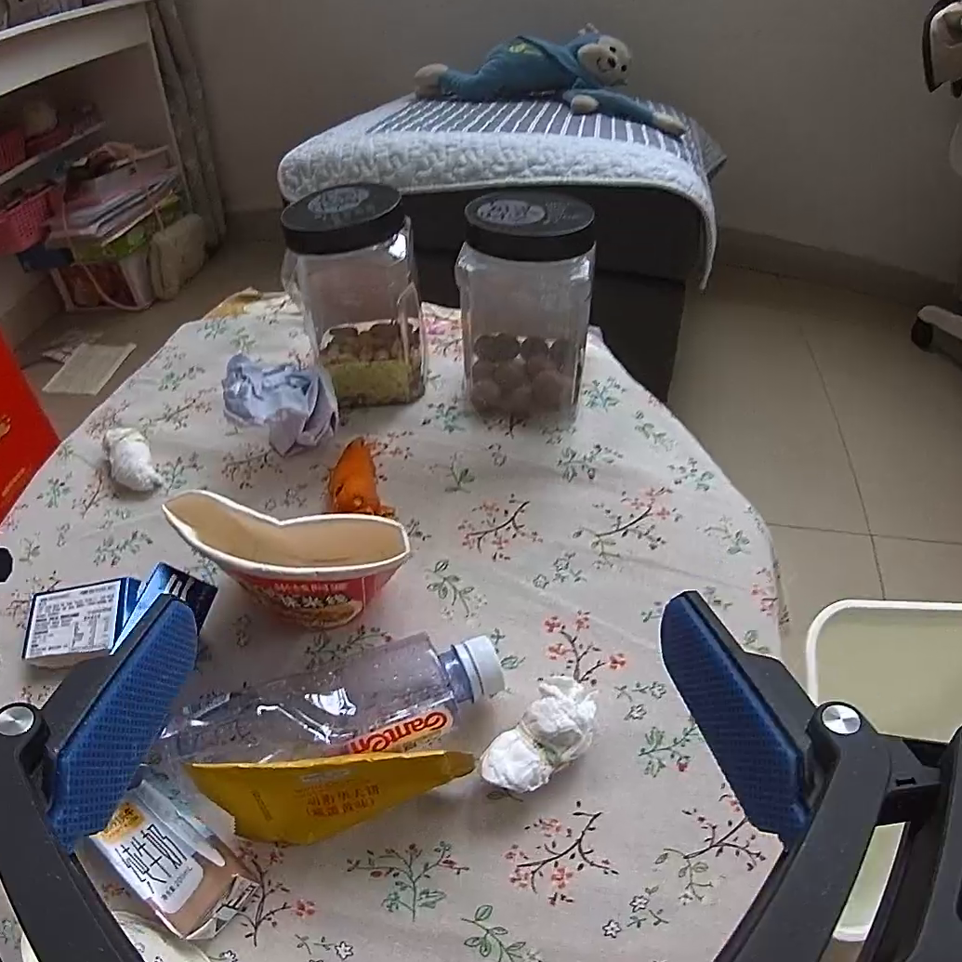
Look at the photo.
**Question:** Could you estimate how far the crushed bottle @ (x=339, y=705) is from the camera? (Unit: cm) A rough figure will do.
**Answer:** 25 centimeters or so.

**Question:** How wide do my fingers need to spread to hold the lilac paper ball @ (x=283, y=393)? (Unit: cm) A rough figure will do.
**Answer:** Maybe 8 centimeters.

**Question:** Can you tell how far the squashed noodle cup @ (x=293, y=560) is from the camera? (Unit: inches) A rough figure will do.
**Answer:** Estimated at 11 inches.

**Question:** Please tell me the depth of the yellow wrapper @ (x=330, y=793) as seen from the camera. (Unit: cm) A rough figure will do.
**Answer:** Maybe 23 centimeters.

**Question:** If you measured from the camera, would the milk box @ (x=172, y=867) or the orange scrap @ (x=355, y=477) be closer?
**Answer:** The closer one is the milk box.

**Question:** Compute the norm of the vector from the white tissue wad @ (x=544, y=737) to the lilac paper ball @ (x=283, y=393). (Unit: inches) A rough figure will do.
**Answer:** 11 inches

